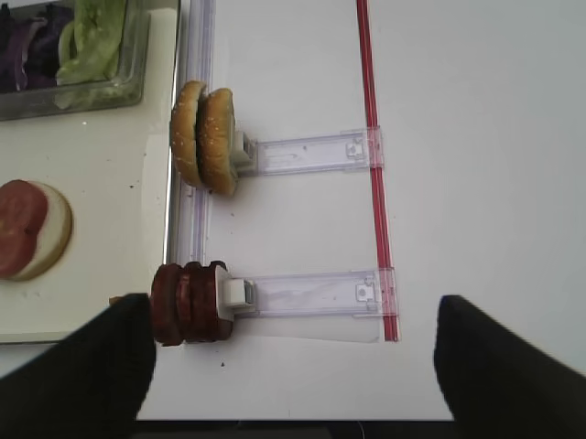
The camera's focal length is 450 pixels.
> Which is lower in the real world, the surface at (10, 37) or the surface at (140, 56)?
The surface at (140, 56).
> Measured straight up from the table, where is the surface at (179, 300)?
6.1 cm.
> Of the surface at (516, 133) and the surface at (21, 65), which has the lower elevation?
The surface at (516, 133).
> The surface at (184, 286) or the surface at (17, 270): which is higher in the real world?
The surface at (184, 286).
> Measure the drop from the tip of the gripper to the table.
25.6 cm.
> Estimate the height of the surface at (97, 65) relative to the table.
4.2 cm.
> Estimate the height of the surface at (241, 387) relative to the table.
0.0 cm.
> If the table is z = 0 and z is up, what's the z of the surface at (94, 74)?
3.9 cm.
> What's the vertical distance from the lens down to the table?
37.8 cm.
